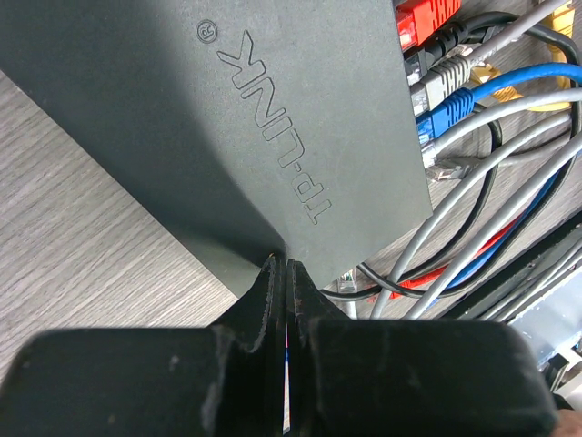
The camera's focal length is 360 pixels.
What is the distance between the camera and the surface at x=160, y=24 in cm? 8.7
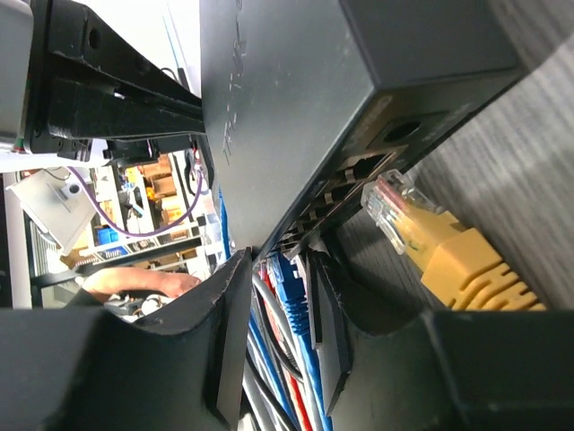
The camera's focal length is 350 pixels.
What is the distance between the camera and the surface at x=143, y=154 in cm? 50.6
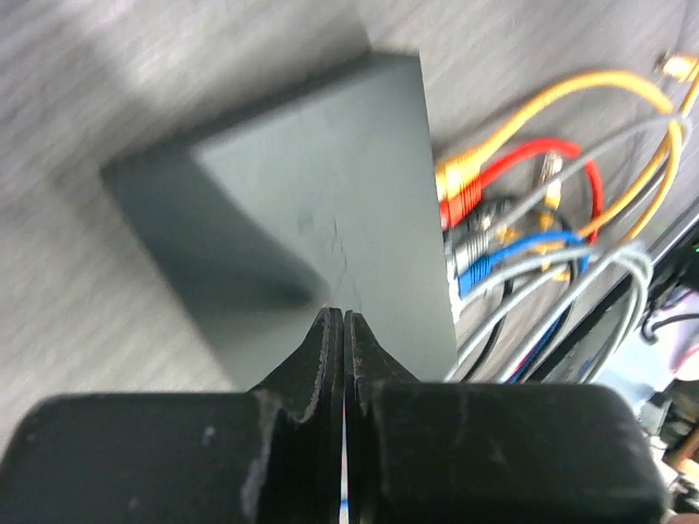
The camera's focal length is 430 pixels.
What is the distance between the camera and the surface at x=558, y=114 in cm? 23.6
